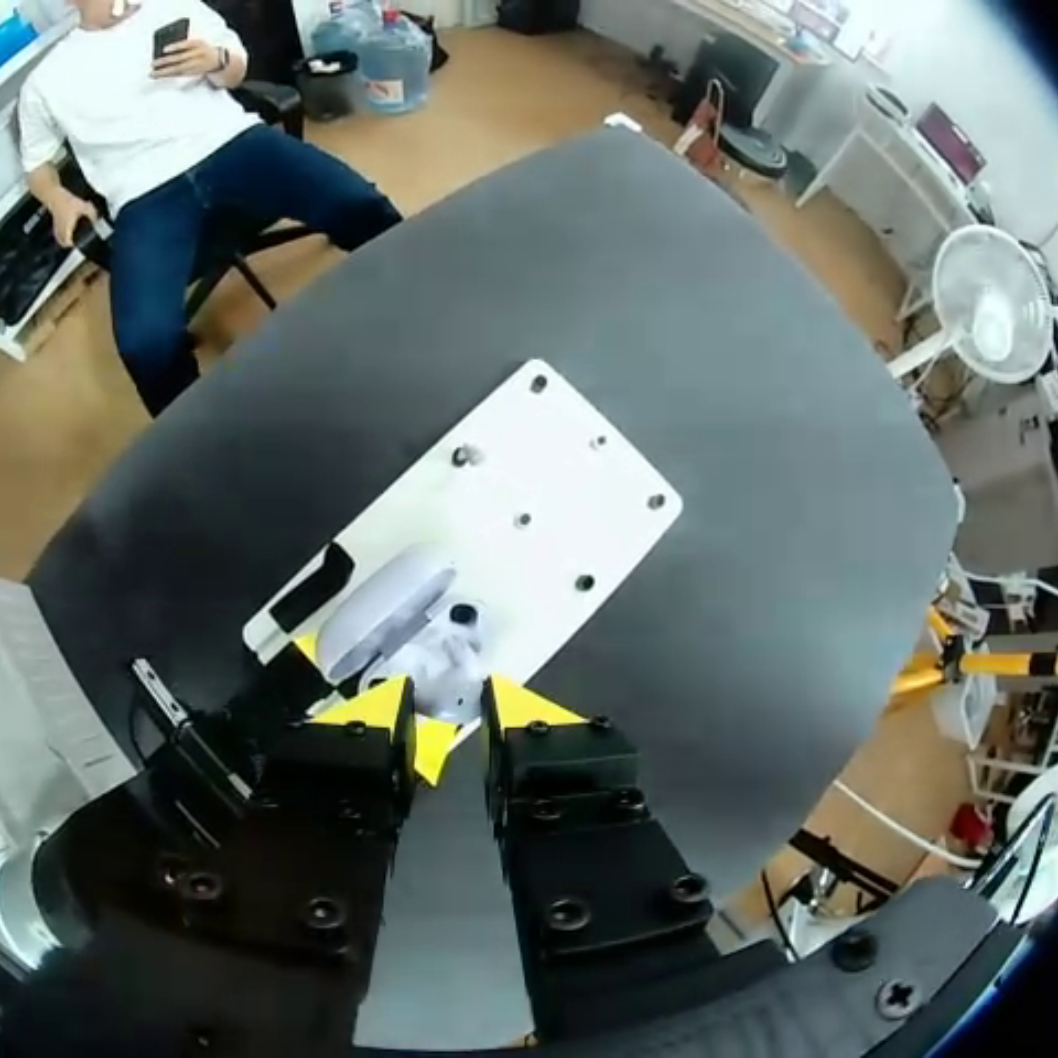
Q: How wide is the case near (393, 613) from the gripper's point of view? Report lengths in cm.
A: Probably around 2.1 cm.
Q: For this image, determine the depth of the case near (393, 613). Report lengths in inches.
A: It's about 5.0 in away.
